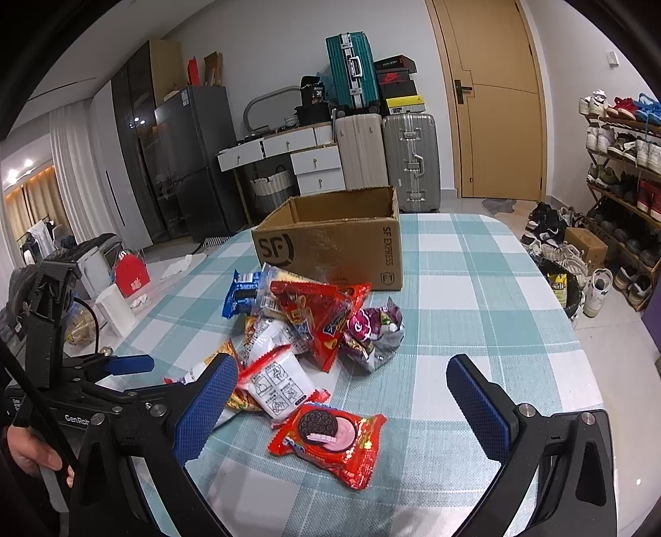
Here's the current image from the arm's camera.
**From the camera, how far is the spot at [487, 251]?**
Around 43 cm.

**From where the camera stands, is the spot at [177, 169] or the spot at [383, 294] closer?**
The spot at [383, 294].

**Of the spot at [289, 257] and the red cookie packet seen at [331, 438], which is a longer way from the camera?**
The spot at [289, 257].

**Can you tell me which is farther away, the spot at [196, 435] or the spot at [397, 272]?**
The spot at [397, 272].

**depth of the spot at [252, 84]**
Around 197 cm.

